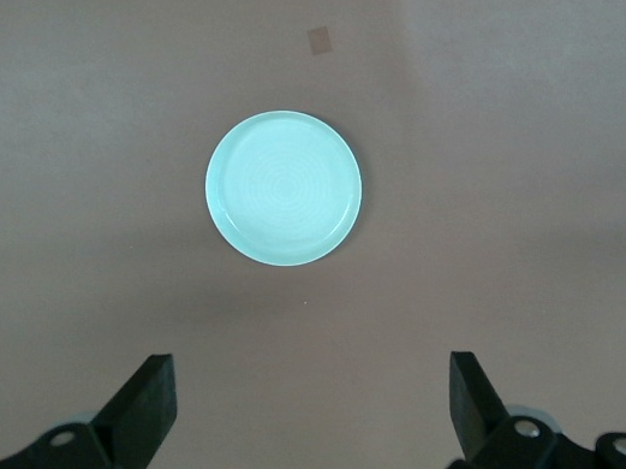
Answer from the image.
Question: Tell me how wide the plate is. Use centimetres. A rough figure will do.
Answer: I'd estimate 19 cm.

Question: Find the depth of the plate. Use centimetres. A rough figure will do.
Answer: Approximately 56 cm.

